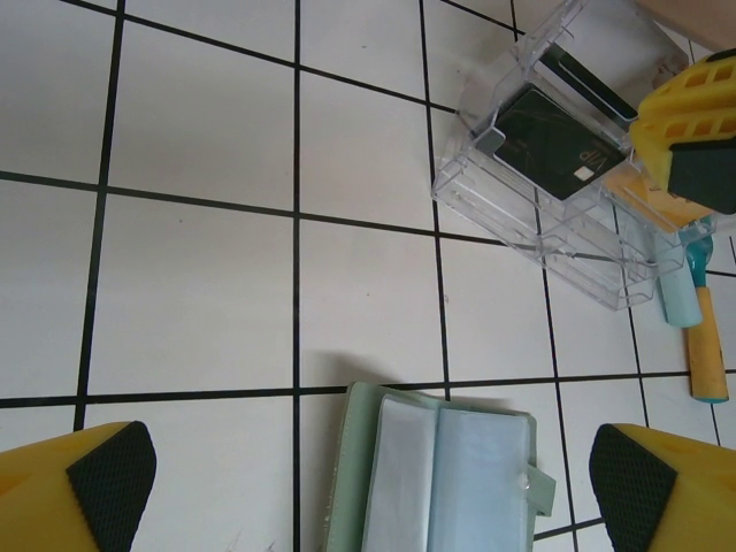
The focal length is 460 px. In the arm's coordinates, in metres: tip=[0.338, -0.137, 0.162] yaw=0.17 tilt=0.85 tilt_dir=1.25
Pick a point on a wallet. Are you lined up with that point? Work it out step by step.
Wallet: at (443, 484)
Spot straight below the gripper: (222, 419)
Offset right in the picture: about 0.125 m
Offset up in the picture: about -0.038 m
Picture right, in the arm's axes = (cos(yaw), sin(yaw)) = (cos(0.17), sin(0.17)) = (0.986, 0.169)
Picture up, in the arm's axes = (-sin(yaw), cos(yaw)) = (-0.169, 0.986)
Move = offset right * picture right + offset up * picture up = 0.125 * (0.986, 0.169) + (-0.038) * (-0.169, 0.986) = (0.130, -0.016) m
New position = tip + move = (0.338, -0.137) + (0.130, -0.016) = (0.468, -0.153) m
Length of the move = sqrt(0.130^2 + (-0.016)^2) = 0.131 m
Lined up (within 0.02 m)? 0.131 >= 0.02, so no
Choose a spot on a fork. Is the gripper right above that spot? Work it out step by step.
Fork: at (702, 358)
Spot straight below the gripper: (222, 419)
Offset right in the picture: about 0.401 m
Offset up in the picture: about 0.045 m
Picture right, in the arm's axes = (cos(yaw), sin(yaw)) = (cos(0.17), sin(0.17)) = (0.986, 0.169)
Picture up, in the arm's axes = (-sin(yaw), cos(yaw)) = (-0.169, 0.986)
Move = offset right * picture right + offset up * picture up = 0.401 * (0.986, 0.169) + 0.045 * (-0.169, 0.986) = (0.388, 0.112) m
New position = tip + move = (0.338, -0.137) + (0.388, 0.112) = (0.726, -0.025) m
Length of the move = sqrt(0.388^2 + 0.112^2) = 0.404 m
Lined up (within 0.02 m)? 0.404 >= 0.02, so no
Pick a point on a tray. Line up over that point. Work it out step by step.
Tray: at (552, 220)
Spot straight below the gripper: (222, 419)
Offset right in the picture: about 0.235 m
Offset up in the picture: about 0.144 m
Picture right, in the arm's axes = (cos(yaw), sin(yaw)) = (cos(0.17), sin(0.17)) = (0.986, 0.169)
Picture up, in the arm's axes = (-sin(yaw), cos(yaw)) = (-0.169, 0.986)
Move = offset right * picture right + offset up * picture up = 0.235 * (0.986, 0.169) + 0.144 * (-0.169, 0.986) = (0.207, 0.182) m
New position = tip + move = (0.338, -0.137) + (0.207, 0.182) = (0.545, 0.045) m
Length of the move = sqrt(0.207^2 + 0.182^2) = 0.276 m
Already lined up (within 0.02 m)? 0.276 >= 0.02, so no
